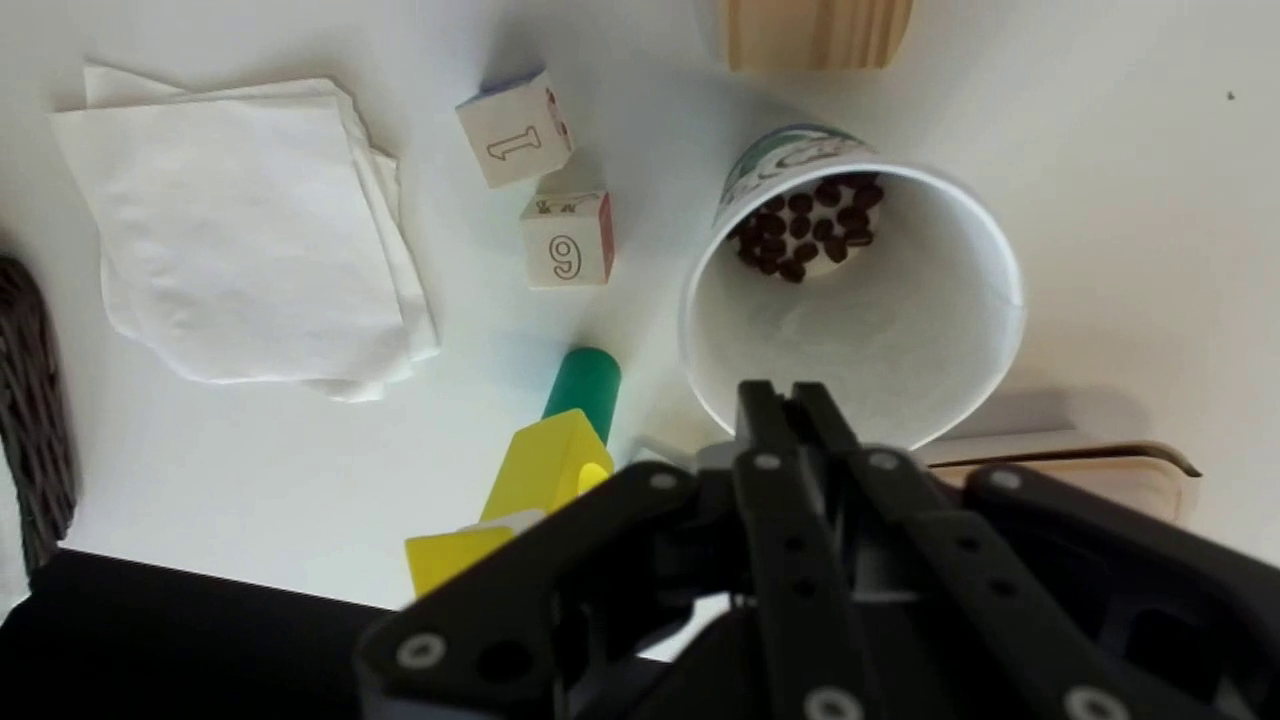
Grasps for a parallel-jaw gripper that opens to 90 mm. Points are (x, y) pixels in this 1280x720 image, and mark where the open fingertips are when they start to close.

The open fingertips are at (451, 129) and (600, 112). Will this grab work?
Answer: Yes

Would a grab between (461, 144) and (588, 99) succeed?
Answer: Yes

